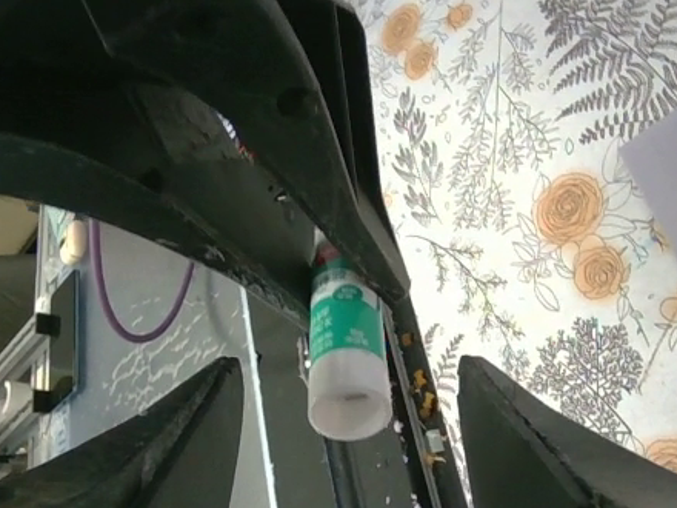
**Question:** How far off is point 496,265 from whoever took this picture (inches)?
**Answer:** 14.9in.

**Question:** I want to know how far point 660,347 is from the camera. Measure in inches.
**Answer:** 11.7in.

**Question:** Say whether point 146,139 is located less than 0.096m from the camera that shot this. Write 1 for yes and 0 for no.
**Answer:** 0

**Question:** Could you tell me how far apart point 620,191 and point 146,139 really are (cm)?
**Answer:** 26.3cm.

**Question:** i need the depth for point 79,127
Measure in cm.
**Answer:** 12.8cm.

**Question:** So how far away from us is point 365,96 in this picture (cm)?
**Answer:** 18.5cm.

